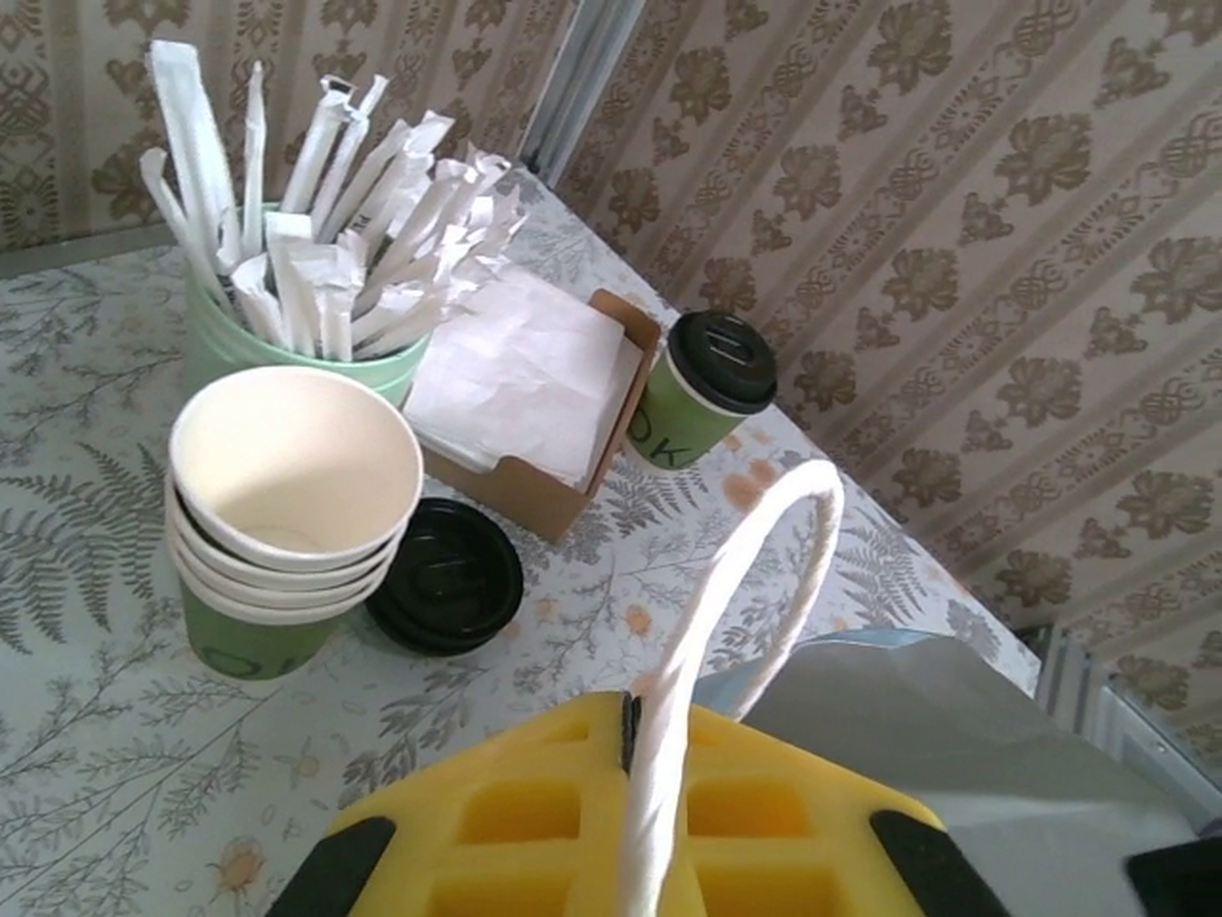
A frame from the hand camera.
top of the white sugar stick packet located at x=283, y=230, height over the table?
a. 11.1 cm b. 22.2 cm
b. 22.2 cm
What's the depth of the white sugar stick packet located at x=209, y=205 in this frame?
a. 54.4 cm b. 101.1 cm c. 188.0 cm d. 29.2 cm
d. 29.2 cm
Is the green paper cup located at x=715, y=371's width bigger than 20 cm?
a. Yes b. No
b. No
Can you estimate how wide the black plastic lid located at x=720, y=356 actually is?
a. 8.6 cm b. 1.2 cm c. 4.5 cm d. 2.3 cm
a. 8.6 cm
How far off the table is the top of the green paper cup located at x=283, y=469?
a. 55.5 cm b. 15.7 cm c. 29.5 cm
b. 15.7 cm
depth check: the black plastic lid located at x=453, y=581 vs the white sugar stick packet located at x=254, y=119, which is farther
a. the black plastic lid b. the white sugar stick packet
a. the black plastic lid
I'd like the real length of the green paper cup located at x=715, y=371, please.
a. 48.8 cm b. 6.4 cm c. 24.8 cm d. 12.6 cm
d. 12.6 cm
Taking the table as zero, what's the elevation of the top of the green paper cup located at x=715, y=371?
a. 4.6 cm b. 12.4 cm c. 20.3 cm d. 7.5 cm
b. 12.4 cm
